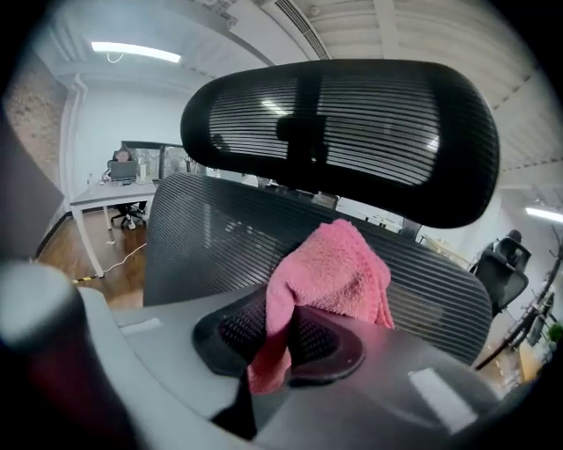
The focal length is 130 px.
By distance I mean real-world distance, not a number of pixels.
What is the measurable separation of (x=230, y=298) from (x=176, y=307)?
32mm

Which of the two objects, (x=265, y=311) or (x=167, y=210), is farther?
(x=167, y=210)

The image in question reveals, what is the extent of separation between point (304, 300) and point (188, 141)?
0.827 feet

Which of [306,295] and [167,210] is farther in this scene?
[167,210]

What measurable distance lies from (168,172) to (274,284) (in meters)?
3.75

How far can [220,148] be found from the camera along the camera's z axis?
169 mm

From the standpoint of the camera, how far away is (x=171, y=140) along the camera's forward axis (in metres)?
2.12

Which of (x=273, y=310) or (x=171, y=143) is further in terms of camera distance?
(x=171, y=143)

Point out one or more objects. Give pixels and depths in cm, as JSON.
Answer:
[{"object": "pink cloth", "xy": [332, 271], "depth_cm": 9.0}]

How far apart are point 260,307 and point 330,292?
0.170 ft

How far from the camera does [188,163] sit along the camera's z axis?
232.8 cm

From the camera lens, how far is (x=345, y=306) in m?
0.08

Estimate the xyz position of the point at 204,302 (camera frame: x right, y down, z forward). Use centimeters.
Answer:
(-4.3, 4.6, 6.1)

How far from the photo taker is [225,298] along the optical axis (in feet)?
0.23

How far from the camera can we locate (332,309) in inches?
3.16

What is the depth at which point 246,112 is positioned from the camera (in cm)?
13.0

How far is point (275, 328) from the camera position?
0.283ft

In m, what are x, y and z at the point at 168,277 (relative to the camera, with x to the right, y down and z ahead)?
(-0.160, 0.079, 0.145)
